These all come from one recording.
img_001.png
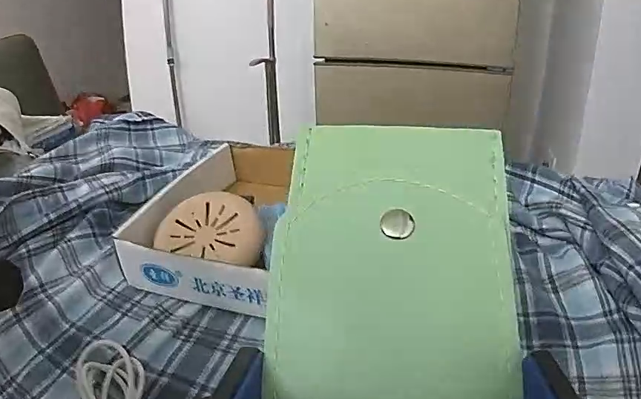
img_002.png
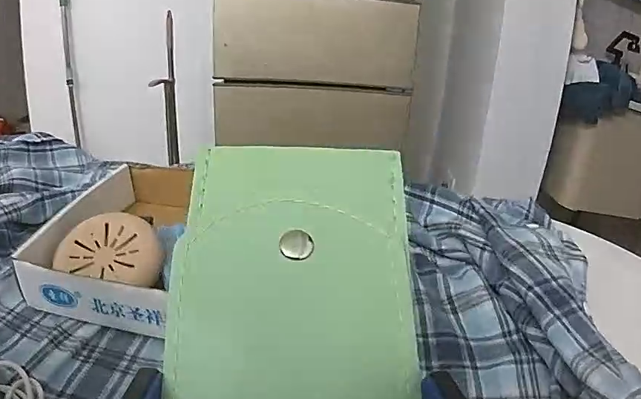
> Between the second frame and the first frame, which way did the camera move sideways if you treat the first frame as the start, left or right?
right
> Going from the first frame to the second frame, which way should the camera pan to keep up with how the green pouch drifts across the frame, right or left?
left
